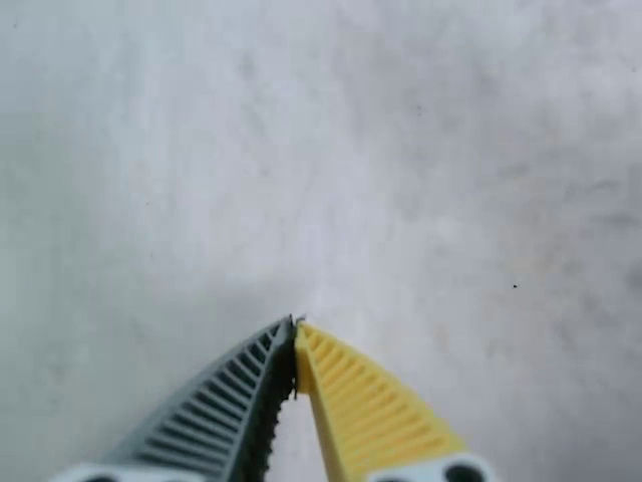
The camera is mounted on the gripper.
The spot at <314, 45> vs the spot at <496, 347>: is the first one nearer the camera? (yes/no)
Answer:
No.
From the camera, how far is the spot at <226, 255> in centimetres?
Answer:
It's 14.9 centimetres away.
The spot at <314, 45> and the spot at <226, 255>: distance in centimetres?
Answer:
Around 8.3 centimetres, point to point.
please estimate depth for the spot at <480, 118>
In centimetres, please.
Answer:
Roughly 15.8 centimetres.
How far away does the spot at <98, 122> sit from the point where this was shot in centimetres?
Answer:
The camera is 16.0 centimetres from the spot at <98, 122>.
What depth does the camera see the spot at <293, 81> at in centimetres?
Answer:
About 16.2 centimetres from the camera.
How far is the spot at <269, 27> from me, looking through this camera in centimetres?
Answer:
I'd estimate 16.7 centimetres.
